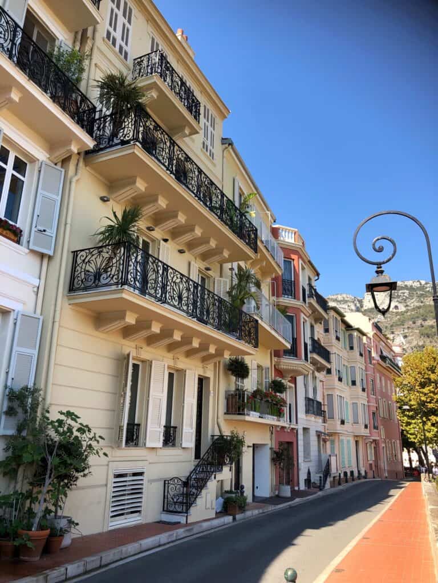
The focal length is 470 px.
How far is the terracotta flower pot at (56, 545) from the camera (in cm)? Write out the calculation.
Edge pixels: (53, 535), (53, 554)
Actual span ~ 30.5 cm
Apparent span = 554 - 535 = 19 px
Depth = focal length * actual span / apparent span = 470 * 30.5 / 19 = 754.5 cm
